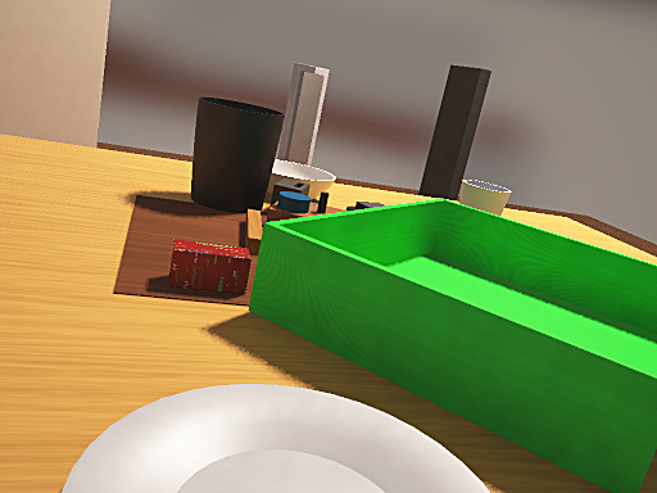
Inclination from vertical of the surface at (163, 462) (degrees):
69
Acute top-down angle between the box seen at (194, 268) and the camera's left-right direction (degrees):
13
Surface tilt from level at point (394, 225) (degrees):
90
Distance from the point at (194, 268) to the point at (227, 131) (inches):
11.8
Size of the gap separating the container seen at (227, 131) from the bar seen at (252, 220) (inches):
1.5
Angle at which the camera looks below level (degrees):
16
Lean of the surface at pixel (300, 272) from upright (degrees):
0
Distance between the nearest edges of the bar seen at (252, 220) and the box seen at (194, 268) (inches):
3.7
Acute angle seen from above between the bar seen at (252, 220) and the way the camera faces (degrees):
11
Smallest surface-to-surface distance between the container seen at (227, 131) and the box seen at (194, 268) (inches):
10.1
